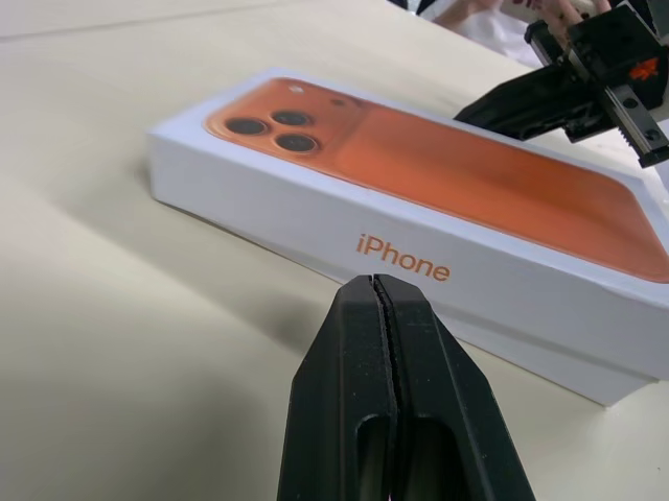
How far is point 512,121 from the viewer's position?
0.694 ft

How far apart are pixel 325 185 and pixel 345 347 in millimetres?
68

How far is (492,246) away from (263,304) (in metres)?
0.071

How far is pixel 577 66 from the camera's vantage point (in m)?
0.196

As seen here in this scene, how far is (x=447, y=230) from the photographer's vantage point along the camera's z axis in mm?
117

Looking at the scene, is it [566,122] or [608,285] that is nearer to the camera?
[608,285]

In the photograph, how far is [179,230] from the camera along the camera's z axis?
0.475 feet

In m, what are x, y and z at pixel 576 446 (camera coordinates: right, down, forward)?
(0.077, 0.062, 0.130)

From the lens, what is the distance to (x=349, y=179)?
0.128 meters

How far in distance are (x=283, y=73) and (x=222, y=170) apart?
0.297 ft

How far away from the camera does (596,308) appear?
117mm

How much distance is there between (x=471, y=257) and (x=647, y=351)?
6.0cm

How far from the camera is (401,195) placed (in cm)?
12.6

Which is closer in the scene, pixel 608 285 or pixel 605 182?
pixel 608 285

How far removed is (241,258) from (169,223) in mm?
29

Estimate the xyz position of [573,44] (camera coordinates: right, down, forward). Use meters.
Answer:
(0.112, -0.098, 0.192)

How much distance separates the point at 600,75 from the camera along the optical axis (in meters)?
0.185

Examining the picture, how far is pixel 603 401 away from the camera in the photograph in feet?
0.463

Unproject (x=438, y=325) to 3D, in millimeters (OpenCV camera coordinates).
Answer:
(18, 13, 72)

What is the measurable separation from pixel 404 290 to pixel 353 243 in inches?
1.89

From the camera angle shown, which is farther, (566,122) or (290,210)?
(566,122)
